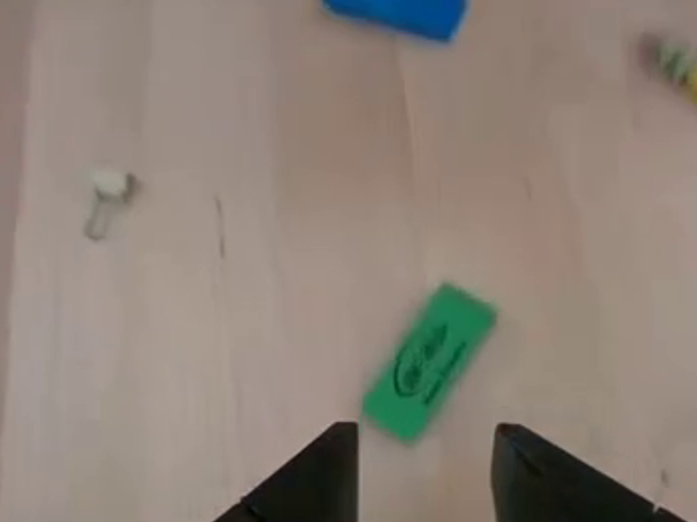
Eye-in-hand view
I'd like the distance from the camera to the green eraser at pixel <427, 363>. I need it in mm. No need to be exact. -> about 194 millimeters
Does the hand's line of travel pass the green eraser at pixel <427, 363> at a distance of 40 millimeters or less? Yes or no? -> yes
